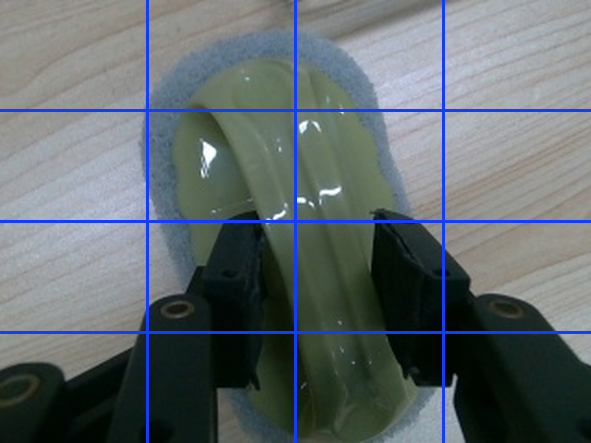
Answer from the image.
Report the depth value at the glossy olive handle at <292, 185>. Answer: around 0.094 metres
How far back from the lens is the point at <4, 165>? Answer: around 0.137 metres
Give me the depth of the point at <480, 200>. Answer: around 0.157 metres
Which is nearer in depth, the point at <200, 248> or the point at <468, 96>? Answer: the point at <200, 248>
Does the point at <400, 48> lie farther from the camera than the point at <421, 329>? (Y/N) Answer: Y
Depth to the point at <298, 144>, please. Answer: around 0.095 metres
